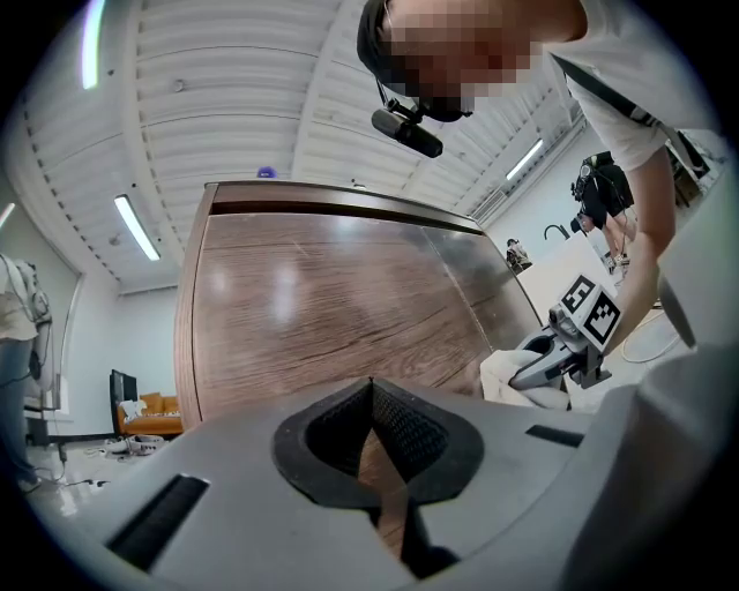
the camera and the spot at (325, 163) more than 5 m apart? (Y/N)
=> N
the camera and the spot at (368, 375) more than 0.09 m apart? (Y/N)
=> Y
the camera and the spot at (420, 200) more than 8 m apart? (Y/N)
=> N
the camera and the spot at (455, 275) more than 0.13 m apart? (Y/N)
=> Y
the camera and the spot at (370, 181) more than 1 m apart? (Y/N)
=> Y
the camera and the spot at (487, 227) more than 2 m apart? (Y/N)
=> Y
